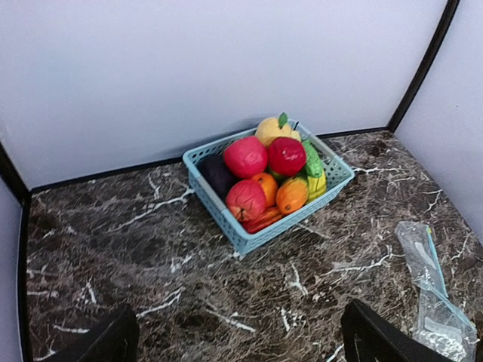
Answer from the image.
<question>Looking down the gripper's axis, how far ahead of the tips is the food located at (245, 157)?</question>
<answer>34.9 centimeters</answer>
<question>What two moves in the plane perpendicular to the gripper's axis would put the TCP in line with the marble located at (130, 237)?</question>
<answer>left 19.3 centimeters, down 18.1 centimeters</answer>
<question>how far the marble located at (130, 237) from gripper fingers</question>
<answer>39.4 centimeters</answer>
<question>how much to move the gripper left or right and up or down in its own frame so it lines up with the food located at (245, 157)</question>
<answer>right 1.3 centimeters, down 5.1 centimeters</answer>
